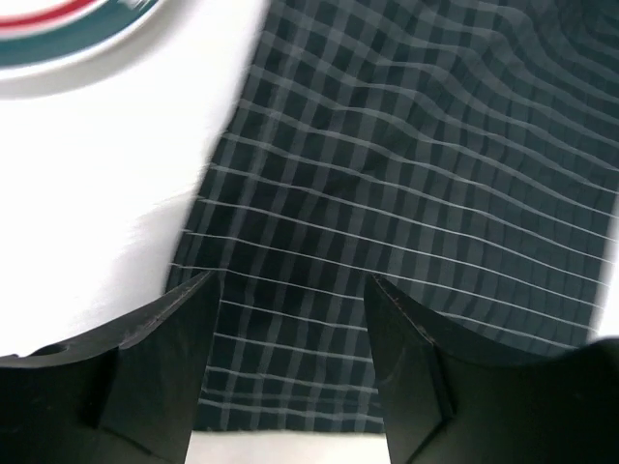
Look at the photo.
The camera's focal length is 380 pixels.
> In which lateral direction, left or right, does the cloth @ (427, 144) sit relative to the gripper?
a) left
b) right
b
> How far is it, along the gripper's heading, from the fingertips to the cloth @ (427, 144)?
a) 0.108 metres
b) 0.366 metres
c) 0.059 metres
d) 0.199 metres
a
